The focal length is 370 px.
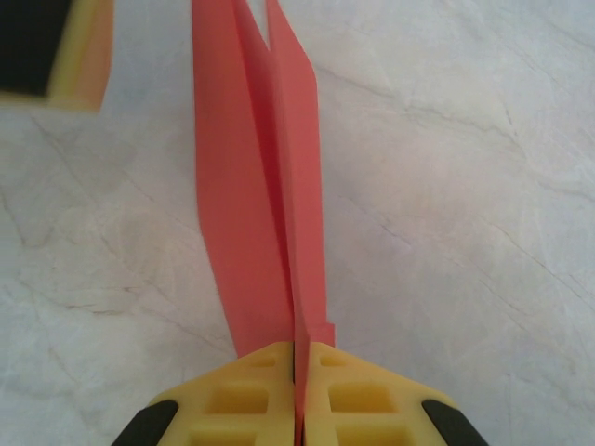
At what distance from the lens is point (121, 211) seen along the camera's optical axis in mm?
139

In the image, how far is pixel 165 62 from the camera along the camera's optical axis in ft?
0.542

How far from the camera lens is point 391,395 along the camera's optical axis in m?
0.065

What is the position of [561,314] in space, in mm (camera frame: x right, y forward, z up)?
(129, 175, -44)

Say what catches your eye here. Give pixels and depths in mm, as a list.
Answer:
- red paper (256,185): 151 mm
- table (465,185): 185 mm

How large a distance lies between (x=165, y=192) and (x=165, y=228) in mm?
15

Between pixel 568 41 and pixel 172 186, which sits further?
pixel 568 41

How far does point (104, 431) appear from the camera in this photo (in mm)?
115

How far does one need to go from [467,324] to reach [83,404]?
15.1cm

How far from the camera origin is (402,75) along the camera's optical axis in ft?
0.654

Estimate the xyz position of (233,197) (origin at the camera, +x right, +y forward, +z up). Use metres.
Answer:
(-0.024, 0.149, 0.011)

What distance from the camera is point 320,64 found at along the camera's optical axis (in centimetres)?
18.8

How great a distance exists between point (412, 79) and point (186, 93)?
0.122 metres

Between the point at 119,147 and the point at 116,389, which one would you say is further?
the point at 119,147

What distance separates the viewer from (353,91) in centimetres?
18.7

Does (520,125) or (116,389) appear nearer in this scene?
(116,389)

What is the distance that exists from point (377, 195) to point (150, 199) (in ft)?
0.327

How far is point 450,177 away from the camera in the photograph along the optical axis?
185 mm
